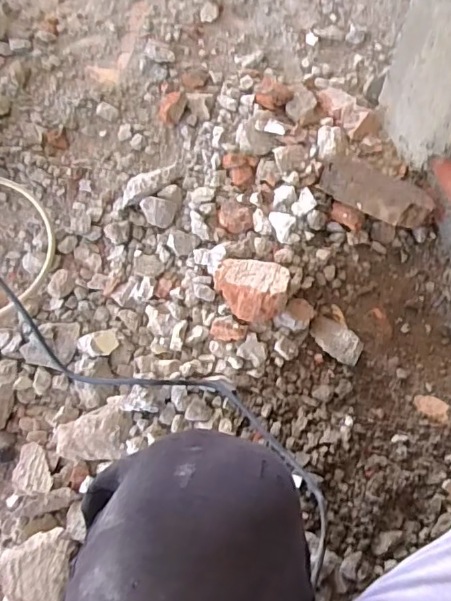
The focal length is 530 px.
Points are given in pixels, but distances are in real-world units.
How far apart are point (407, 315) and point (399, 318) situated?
0.015 meters

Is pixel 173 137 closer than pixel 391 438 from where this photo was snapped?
No

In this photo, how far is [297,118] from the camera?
0.833 metres

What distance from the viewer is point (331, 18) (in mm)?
940

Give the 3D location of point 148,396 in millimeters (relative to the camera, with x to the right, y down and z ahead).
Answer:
(-89, 112, 626)

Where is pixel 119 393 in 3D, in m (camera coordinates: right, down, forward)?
(-0.132, 0.116, 0.672)

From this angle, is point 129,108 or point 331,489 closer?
point 331,489

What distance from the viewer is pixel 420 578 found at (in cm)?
29.5

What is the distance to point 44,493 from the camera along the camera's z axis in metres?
0.605

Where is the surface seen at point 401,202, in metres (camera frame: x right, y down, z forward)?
(0.235, -0.131, 0.688)

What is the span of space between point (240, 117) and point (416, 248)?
34.2cm

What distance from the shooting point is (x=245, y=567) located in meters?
0.264

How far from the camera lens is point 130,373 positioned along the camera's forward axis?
68.7cm

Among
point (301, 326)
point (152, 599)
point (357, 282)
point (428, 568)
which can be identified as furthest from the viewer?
point (357, 282)

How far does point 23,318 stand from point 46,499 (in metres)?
0.224

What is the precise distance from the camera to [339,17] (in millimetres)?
944

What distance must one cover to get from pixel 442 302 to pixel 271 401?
0.984 feet

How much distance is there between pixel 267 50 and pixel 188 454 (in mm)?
808

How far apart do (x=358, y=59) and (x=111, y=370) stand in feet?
2.210

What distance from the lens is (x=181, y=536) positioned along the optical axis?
0.265m

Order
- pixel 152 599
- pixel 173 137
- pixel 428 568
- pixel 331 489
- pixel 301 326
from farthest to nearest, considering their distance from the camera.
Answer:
pixel 173 137
pixel 301 326
pixel 331 489
pixel 428 568
pixel 152 599

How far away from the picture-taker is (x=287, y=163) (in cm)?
76.9

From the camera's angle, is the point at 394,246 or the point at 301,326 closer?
the point at 301,326
